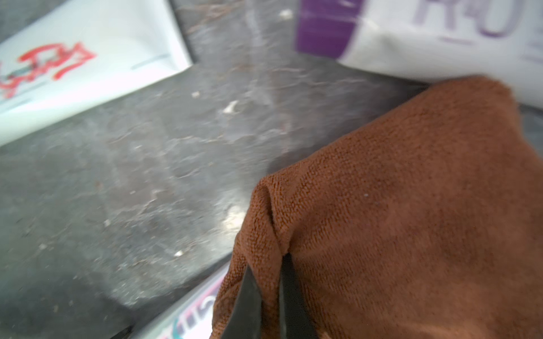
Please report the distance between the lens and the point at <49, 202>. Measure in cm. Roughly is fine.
Somewhere near 13 cm.
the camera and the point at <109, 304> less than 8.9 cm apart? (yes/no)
No
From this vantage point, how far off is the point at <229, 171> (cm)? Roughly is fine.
About 11 cm from the camera.
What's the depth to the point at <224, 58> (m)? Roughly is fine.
0.10 m, roughly.
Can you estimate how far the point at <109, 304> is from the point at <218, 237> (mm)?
roughly 111 mm
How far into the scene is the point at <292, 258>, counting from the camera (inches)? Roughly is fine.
It's roughly 4 in from the lens.
